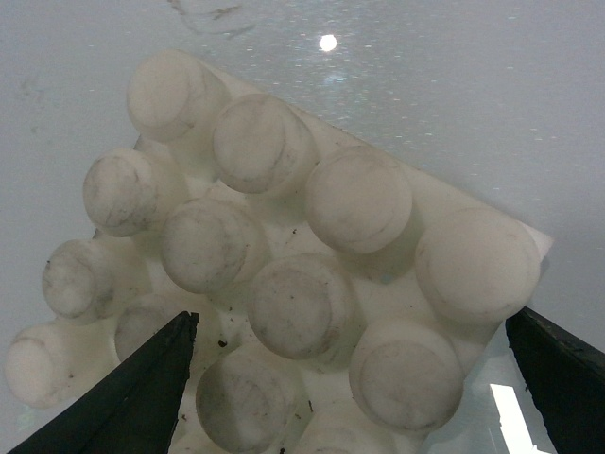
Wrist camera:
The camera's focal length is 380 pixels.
<question>Can you tell me which is farther away, the surface at (140, 21) or the surface at (469, 437)?</question>
<answer>The surface at (140, 21).</answer>
<question>Compute the norm of the vector from the surface at (260, 207) to the surface at (256, 108). (in millimeters)</question>
<answer>About 28 millimetres.</answer>
<question>Find the distance between the surface at (336, 353) and the camera. (in millimeters)</question>
<answer>About 105 millimetres.</answer>
<question>Check: the surface at (260, 207) nearer than 200 millimetres to camera?</question>
<answer>Yes.</answer>
